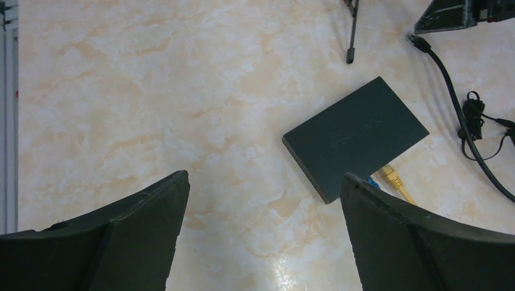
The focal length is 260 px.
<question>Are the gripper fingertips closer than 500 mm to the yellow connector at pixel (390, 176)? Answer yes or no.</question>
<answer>yes</answer>
